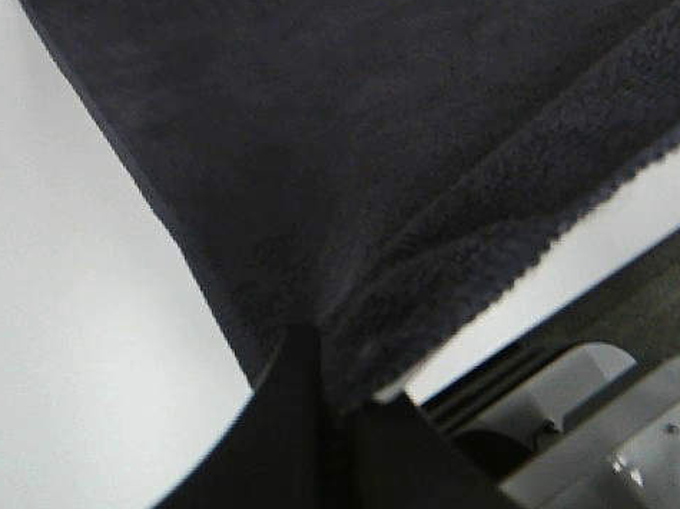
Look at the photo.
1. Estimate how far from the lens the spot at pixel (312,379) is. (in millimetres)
It's roughly 99 mm from the lens.
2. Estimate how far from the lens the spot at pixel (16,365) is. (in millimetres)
It's roughly 414 mm from the lens.
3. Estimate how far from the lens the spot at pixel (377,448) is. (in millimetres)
It's roughly 82 mm from the lens.
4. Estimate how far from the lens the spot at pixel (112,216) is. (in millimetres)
It's roughly 428 mm from the lens.
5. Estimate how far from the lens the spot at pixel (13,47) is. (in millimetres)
It's roughly 429 mm from the lens.
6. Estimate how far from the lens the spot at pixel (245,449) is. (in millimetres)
It's roughly 82 mm from the lens.
